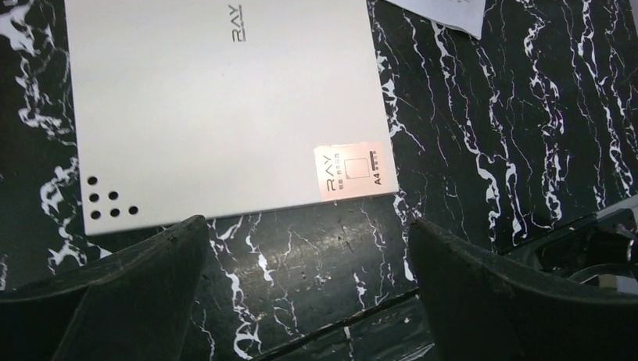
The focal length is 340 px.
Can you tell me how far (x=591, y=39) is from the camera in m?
0.530

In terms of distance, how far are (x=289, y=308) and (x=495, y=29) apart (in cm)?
45.3

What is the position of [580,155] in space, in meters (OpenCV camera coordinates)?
(0.392, -0.037, 0.508)

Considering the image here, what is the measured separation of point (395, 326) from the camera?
394 millimetres

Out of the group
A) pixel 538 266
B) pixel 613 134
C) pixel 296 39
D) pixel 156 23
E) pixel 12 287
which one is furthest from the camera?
pixel 613 134

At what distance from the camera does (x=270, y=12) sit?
36.2 centimetres

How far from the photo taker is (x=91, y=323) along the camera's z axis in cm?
7.1

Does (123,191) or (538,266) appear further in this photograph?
(538,266)

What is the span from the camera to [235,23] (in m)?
0.349

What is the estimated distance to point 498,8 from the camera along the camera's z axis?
18.52 inches

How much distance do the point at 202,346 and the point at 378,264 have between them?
0.204 metres

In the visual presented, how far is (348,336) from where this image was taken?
0.374 meters

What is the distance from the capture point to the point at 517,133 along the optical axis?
18.47 inches

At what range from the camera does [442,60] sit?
0.435 metres

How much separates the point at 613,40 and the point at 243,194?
2.076ft

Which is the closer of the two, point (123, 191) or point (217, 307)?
point (123, 191)

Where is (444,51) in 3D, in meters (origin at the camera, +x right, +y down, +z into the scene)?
(0.161, -0.165, 0.436)

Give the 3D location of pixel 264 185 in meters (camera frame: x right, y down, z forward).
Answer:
(-0.056, 0.005, 0.347)

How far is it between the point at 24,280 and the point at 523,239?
1.842 feet

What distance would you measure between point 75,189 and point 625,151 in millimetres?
749

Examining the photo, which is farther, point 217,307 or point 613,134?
point 613,134

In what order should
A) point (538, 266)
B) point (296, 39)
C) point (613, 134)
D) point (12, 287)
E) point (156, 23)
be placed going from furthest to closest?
1. point (613, 134)
2. point (538, 266)
3. point (296, 39)
4. point (156, 23)
5. point (12, 287)
